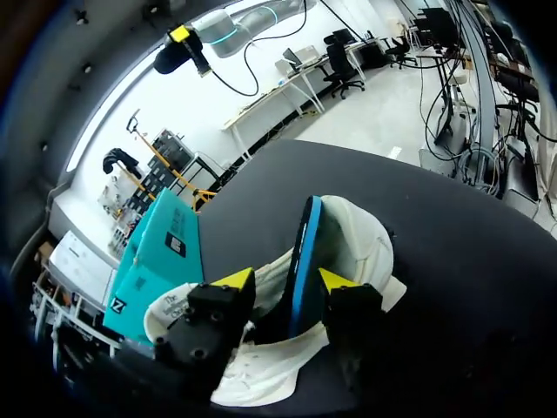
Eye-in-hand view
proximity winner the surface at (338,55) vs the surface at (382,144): surface at (382,144)
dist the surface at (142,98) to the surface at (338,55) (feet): 10
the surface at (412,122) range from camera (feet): 4
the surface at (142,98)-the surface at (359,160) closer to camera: surface at (359,160)
